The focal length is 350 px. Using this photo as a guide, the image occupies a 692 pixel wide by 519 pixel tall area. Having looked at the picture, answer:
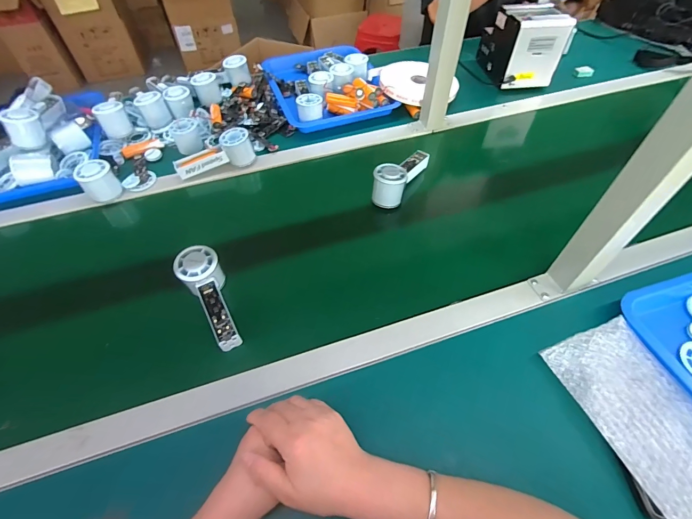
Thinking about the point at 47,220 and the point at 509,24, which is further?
the point at 509,24

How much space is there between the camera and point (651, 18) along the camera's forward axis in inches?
37.60

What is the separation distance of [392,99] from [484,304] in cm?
51.0

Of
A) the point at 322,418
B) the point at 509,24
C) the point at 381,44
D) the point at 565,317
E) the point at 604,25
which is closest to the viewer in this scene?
the point at 322,418

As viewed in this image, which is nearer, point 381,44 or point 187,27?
point 381,44

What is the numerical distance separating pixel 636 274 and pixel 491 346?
254 millimetres

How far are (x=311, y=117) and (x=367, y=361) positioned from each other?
0.544 m

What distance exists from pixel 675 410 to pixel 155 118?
3.217 feet

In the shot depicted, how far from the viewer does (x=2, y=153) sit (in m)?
0.646

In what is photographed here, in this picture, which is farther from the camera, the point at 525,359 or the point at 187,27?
the point at 187,27

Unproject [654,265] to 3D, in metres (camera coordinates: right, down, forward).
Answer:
(0.465, 0.009, 0.525)

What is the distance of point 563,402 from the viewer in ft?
1.384

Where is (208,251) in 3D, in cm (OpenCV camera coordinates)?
(-19.6, -1.1, 49.5)

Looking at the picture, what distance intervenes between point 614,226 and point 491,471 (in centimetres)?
31.5

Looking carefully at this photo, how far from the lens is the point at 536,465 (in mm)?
405

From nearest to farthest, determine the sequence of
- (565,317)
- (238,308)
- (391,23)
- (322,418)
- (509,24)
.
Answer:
(322,418), (565,317), (238,308), (509,24), (391,23)

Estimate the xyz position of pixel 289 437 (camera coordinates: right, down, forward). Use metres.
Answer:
(-0.052, 0.164, 0.321)

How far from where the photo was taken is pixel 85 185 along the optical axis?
0.608m

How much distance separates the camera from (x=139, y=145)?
72.3 centimetres

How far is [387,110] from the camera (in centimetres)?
78.2

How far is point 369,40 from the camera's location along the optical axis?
1933 millimetres

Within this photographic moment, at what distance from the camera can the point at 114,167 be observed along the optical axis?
689 mm

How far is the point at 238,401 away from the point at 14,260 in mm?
661
